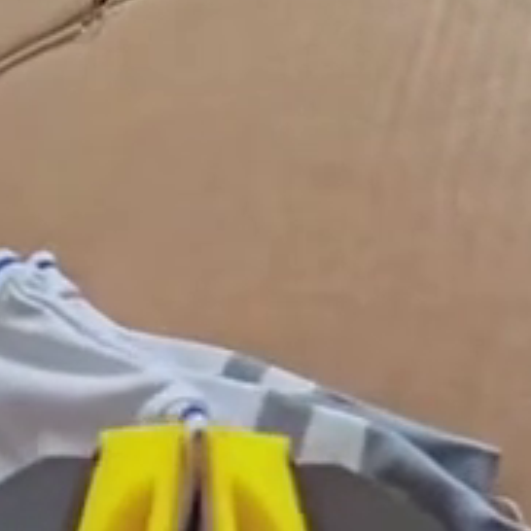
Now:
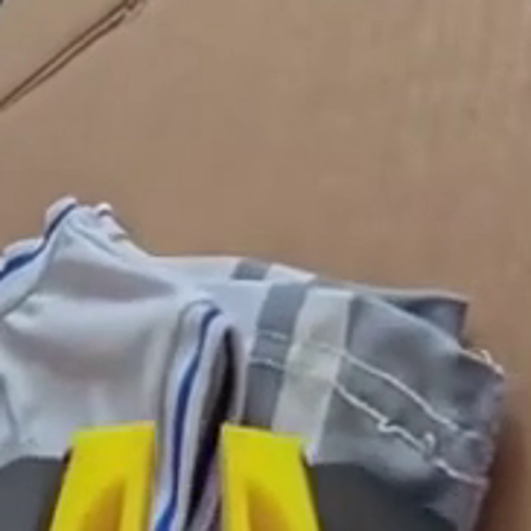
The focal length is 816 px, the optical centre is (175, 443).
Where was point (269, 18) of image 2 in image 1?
[261, 72]
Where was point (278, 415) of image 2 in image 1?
out of view
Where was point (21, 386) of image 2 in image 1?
out of view
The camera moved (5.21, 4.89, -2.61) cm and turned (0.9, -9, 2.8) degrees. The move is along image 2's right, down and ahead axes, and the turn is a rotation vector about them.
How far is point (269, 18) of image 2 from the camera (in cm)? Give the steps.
In image 1: (261, 72)
Lens distortion: too large to triangulate
Depth ≈ 46.7 cm
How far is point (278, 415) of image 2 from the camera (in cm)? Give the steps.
In image 1: out of view, so can't triangulate
Depth ≈ 31.9 cm
